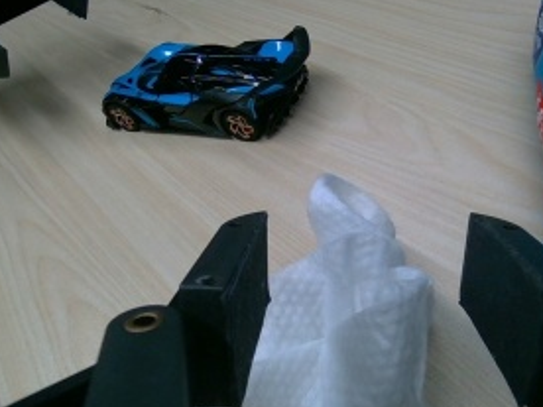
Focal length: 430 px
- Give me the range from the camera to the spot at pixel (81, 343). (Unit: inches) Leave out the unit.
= 7.6
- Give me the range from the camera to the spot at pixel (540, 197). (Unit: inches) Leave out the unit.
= 6.6
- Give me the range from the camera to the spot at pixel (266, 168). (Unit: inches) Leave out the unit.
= 9.1
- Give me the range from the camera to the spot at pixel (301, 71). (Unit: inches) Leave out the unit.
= 10.0
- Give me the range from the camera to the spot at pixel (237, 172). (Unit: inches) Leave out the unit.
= 9.3
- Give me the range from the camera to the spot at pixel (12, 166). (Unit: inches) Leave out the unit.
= 12.1
